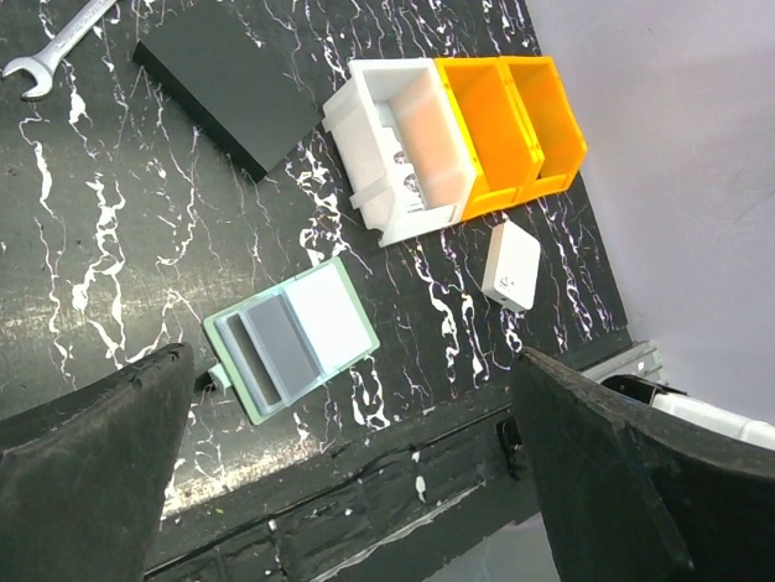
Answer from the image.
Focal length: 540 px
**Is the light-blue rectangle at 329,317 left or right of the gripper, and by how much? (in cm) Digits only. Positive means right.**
-2.5

